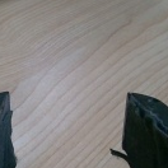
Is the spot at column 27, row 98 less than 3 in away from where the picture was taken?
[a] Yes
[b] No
[b]

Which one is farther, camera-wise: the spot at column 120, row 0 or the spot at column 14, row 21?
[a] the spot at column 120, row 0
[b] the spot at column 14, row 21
[a]

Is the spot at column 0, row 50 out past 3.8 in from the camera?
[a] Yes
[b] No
[a]

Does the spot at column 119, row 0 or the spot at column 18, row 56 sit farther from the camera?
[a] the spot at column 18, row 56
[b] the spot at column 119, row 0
[b]

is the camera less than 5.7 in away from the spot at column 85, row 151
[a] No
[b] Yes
[a]

